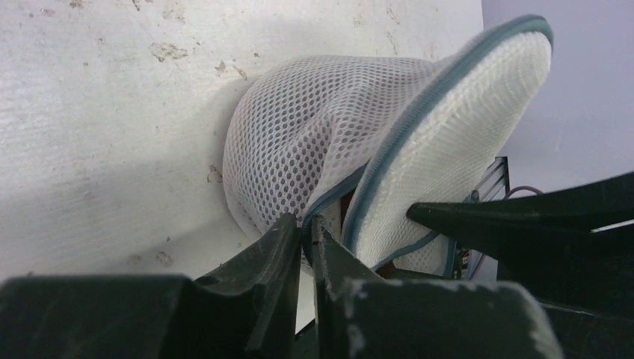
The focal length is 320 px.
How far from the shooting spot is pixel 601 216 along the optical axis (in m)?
0.165

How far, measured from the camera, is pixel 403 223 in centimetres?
17.6

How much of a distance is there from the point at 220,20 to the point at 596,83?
26.65 inches

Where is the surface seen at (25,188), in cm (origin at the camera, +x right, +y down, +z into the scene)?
(-13.3, 0.2, 14.6)

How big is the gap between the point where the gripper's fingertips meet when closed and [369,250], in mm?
36

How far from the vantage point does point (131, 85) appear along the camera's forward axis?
0.178 m

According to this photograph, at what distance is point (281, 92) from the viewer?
7.36 inches

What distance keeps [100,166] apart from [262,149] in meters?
0.084

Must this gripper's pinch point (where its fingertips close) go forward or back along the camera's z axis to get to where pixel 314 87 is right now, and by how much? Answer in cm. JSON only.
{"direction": "forward", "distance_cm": 3.0}

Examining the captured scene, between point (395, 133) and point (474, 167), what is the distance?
0.282ft

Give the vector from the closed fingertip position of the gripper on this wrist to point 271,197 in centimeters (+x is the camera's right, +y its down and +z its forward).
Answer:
(-1.8, -1.0, 1.8)

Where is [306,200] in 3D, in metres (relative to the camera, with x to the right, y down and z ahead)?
(-0.004, 0.008, 0.156)

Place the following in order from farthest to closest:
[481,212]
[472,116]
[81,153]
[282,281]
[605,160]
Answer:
1. [605,160]
2. [481,212]
3. [81,153]
4. [472,116]
5. [282,281]

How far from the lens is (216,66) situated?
0.215 m

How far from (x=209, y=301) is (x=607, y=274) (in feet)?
0.673

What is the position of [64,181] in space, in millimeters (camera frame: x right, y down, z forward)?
(-123, -1, 157)

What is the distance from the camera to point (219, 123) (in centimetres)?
21.7

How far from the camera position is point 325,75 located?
18.2cm

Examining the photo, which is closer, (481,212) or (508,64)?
(508,64)

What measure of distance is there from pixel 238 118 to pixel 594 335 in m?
0.204

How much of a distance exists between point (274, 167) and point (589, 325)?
160mm

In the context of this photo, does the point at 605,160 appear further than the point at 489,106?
Yes

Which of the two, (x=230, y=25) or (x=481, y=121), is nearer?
(x=481, y=121)

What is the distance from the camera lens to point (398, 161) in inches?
4.95

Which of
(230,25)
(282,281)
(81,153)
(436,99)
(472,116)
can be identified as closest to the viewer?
(282,281)

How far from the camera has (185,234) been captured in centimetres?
20.1

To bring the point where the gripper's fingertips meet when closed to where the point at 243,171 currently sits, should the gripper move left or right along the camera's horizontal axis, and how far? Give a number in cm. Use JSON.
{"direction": "left", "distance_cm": 3.5}
